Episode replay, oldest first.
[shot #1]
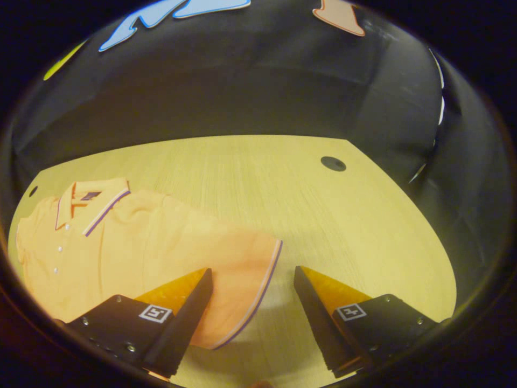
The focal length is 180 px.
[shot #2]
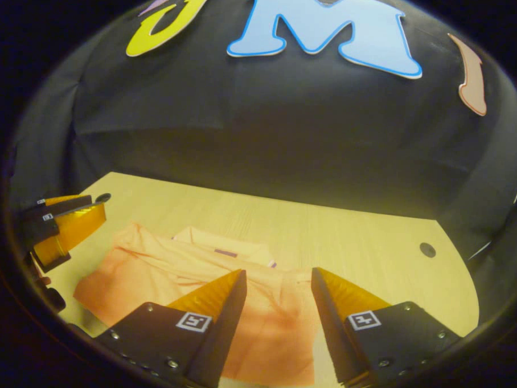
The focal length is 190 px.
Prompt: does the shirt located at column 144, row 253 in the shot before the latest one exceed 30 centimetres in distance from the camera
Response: no

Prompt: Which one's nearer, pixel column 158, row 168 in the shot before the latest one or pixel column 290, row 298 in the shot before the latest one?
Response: pixel column 290, row 298 in the shot before the latest one

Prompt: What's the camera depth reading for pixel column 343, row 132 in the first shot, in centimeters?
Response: 40.5

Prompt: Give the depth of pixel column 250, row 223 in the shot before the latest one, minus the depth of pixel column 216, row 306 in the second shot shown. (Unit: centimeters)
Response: 10.7

